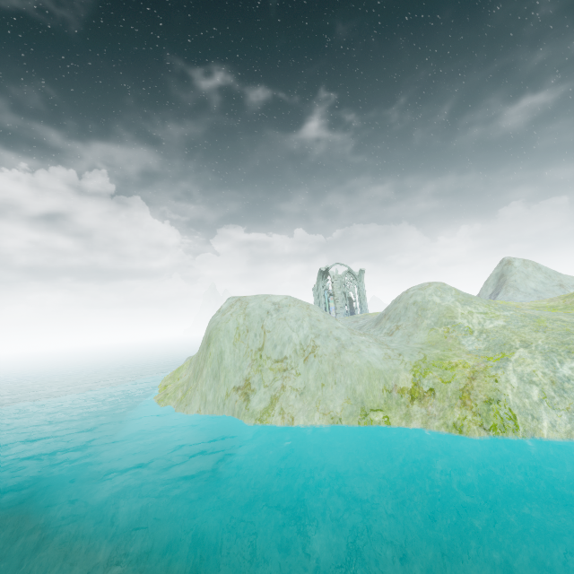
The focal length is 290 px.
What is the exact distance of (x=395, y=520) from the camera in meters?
11.5

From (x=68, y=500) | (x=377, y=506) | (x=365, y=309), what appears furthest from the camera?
(x=365, y=309)

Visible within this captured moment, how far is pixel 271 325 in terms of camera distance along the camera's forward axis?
22.2 meters

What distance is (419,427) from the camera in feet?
47.6

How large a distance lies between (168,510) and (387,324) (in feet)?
63.9

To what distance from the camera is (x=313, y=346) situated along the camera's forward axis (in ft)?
65.3

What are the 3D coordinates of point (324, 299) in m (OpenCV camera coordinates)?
(7.02, 2.28, 54.12)

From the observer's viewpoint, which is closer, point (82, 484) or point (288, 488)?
point (288, 488)

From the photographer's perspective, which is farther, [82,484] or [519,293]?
[519,293]

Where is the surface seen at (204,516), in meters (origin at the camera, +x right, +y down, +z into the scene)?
(-3.78, 10.55, 13.22)

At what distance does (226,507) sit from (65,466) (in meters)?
14.0

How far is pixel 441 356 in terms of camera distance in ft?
56.9

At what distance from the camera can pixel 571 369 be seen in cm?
1360

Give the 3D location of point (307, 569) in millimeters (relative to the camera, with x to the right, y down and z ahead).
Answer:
(765, 10688, 10875)

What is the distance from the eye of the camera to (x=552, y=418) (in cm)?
1259

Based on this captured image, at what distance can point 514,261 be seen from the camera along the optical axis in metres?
59.4

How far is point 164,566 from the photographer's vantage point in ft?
41.3

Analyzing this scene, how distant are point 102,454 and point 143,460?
14.9ft

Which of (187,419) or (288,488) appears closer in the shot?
(288,488)

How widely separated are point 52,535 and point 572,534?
23.9m

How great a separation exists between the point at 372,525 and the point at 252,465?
6351mm

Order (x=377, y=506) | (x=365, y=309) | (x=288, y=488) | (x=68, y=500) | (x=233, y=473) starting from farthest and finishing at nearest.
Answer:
(x=365, y=309) > (x=68, y=500) > (x=233, y=473) > (x=288, y=488) > (x=377, y=506)

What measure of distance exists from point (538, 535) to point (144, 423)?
2374 centimetres
